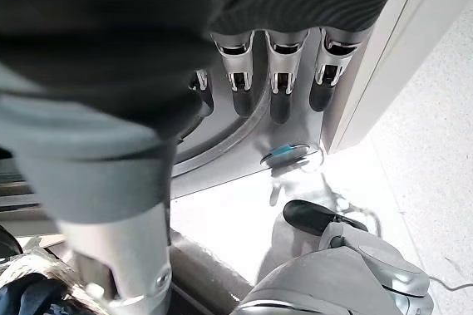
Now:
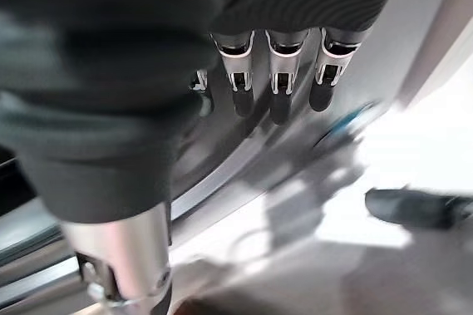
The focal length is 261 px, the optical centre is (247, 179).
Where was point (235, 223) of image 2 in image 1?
[185, 202]
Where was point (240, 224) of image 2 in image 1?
[189, 203]
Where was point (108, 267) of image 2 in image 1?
on the gripper
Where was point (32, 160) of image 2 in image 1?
on the gripper
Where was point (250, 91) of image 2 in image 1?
on the gripper
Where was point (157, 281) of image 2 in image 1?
on the gripper
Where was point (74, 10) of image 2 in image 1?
on the gripper
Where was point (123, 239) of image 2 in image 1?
on the gripper
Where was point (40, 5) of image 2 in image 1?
on the gripper
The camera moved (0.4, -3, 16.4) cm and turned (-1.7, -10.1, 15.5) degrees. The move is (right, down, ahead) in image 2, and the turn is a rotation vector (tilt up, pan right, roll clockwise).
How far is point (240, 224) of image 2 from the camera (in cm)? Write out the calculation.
Same point in image 1: (189, 203)
Lens distortion: small
Without the rotation = (189, 203) rotated by (1.7, 10.1, -15.5) degrees = (243, 203)
Shift in y = 203 − 224 = -21 px
Pixels from centre = 203 − 179 = 24 px
Depth = (focal length × move down − pixels from centre × move ahead) / shift = (261 × (-3) − 24 × 16.4) / (-21) = (-783 − 393.6) / (-21) = -1176.6 / (-21) = 56.0 cm
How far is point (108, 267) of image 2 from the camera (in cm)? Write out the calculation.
Same point in image 1: it moves with the camera, so can't triangulate
Depth by eye ≈ 8.5 cm
